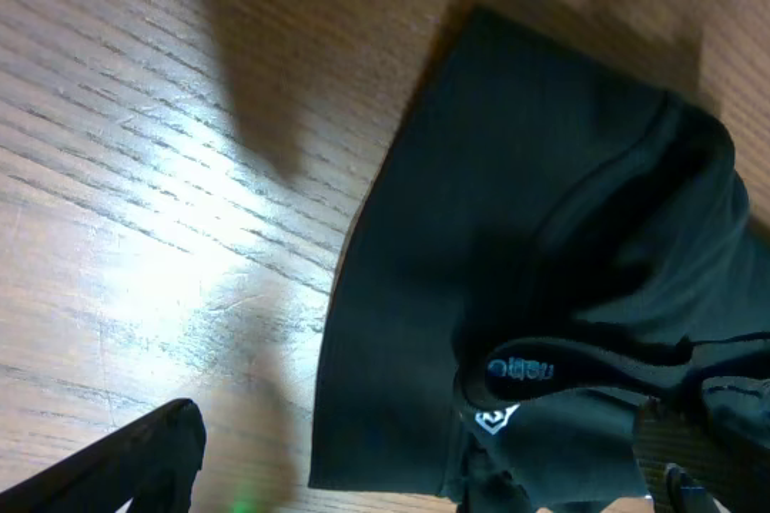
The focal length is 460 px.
Query: Homework: given the wrist camera view, must the robot's hand move up or down to point directly at the black fabric at (551, 230)?
(a) up
(b) down
Result: a
Query: Left/right offset of the black fabric at (551, 230) with respect to the end effector?
(a) left by 4.5 cm
(b) right by 4.5 cm
Result: b
Query: if the hand moves 4 cm straight ahead, does it still fall short of the black fabric at (551, 230)
(a) Yes
(b) No
Result: a
